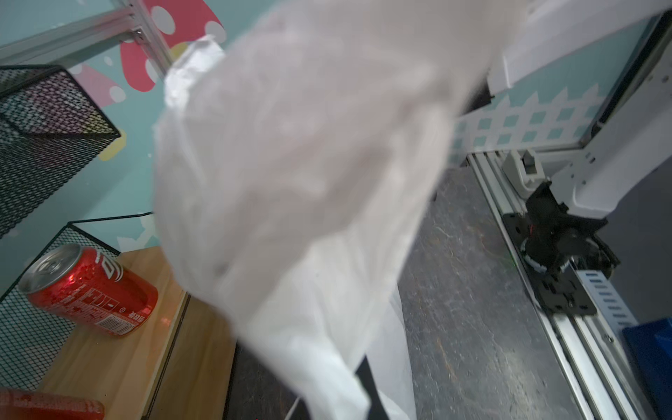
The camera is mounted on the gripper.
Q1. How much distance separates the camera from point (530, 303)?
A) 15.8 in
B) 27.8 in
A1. A

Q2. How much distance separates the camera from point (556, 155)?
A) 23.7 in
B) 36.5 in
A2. A

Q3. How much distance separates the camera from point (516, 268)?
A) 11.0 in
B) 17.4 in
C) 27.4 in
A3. B

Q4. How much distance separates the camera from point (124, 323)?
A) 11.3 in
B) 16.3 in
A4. A

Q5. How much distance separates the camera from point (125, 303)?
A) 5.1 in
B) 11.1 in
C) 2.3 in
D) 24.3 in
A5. B

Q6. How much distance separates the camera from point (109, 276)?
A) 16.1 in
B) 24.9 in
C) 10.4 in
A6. C

